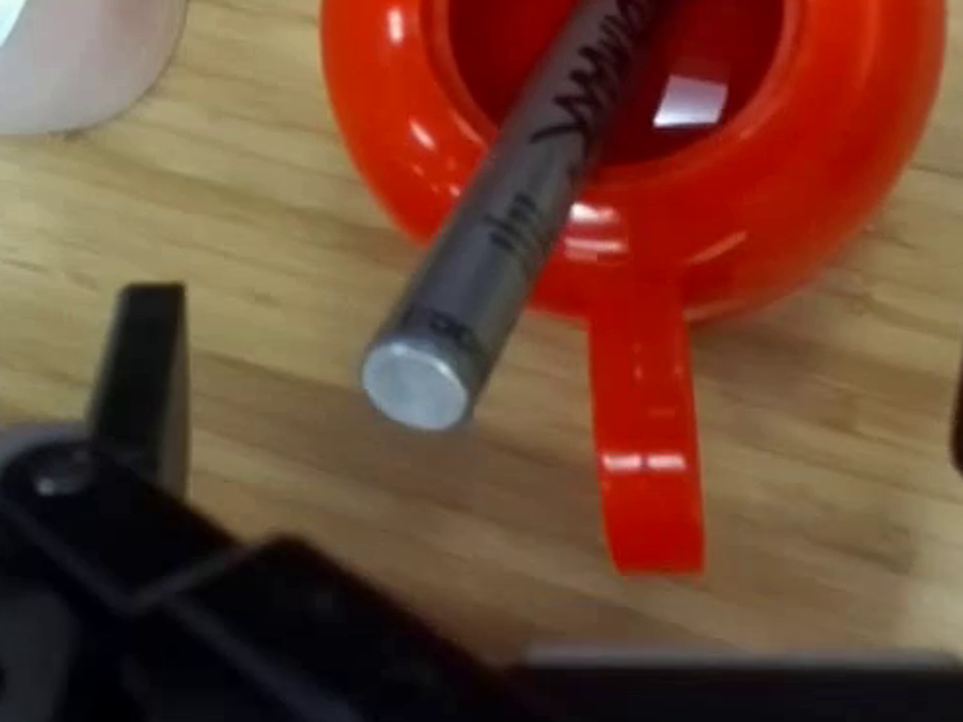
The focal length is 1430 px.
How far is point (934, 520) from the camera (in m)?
0.28
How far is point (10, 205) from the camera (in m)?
0.34
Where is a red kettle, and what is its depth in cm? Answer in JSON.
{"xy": [779, 100], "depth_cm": 21.2}
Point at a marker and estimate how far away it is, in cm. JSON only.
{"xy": [442, 337], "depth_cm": 16.7}
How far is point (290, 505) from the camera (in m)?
0.32
